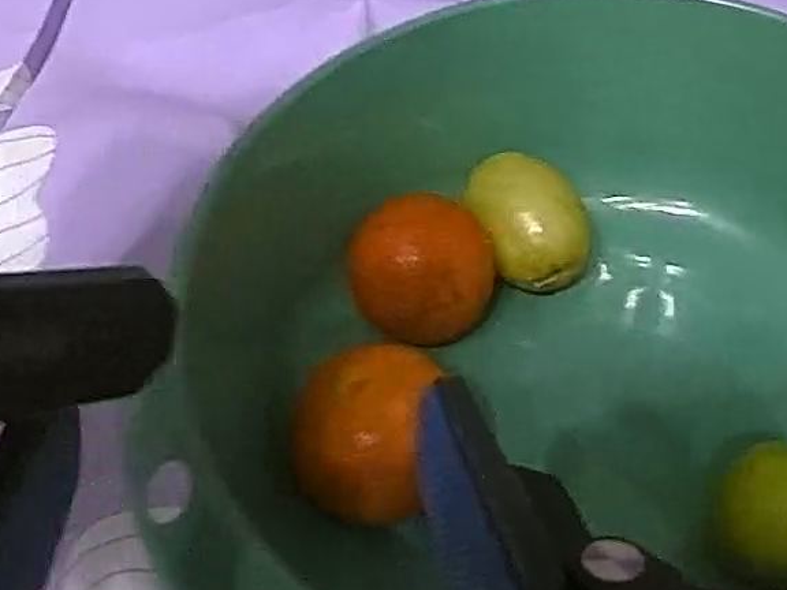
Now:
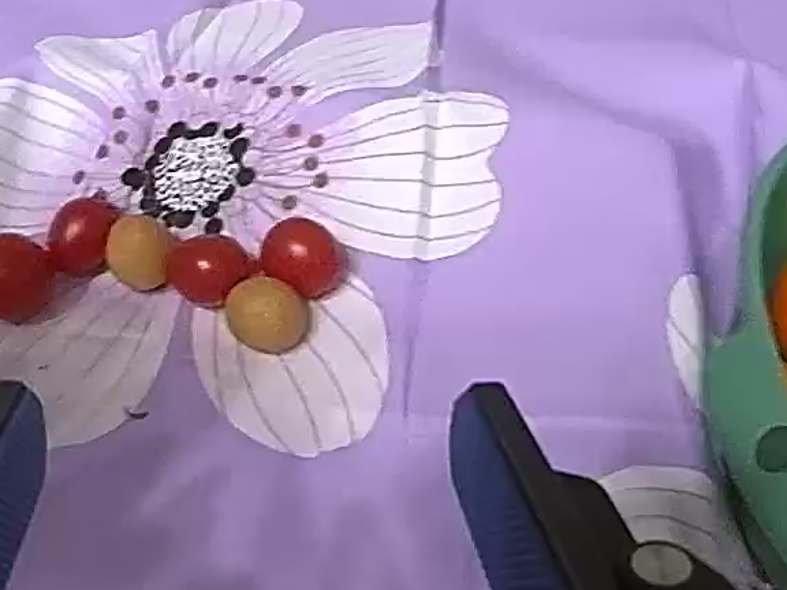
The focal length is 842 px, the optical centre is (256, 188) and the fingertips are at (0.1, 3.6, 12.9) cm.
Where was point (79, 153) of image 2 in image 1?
out of view
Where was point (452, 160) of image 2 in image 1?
[4, 204]
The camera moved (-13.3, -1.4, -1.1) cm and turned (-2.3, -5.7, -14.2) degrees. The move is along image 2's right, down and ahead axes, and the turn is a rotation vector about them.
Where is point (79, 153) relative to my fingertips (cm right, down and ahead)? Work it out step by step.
Match in image 1: out of view, so can't triangulate
Depth ≈ 34.3 cm
Right of the camera = (x - centre x) · depth / focal length = (79 - 256) · 34.3 / 842 = -7.2 cm
Down from the camera = (y - centre y) · depth / focal length = (153 - 188) · 34.3 / 842 = -1.4 cm
Offset = (right, down, depth) - fingertips = (-7.2, -1.4, 34.3) - (0.1, 3.6, 12.9) = (-7.3, -5.0, 21.4) cm
Would closing now pinch that exact spot? no
